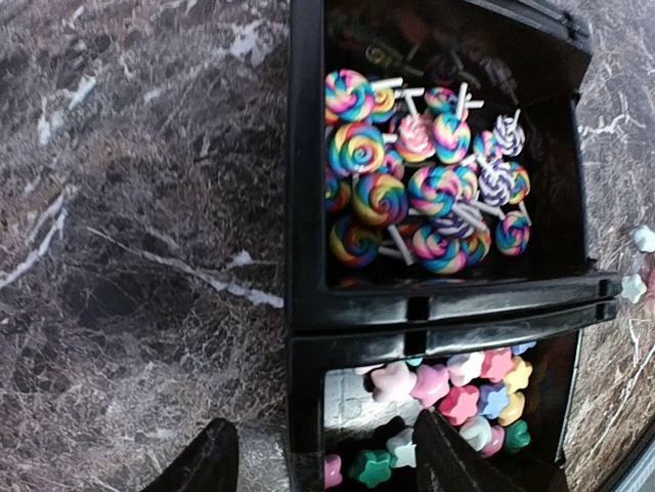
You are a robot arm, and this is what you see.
Query: Need to align with the black tray at 526,51: what's my horizontal and vertical correction? [centimeters]
Result: You'd go 9.3 centimetres to the right and 11.9 centimetres up.
Query: So how far away from us is the black tray at 526,51 in this picture? [centimeters]
Result: Around 12.5 centimetres.
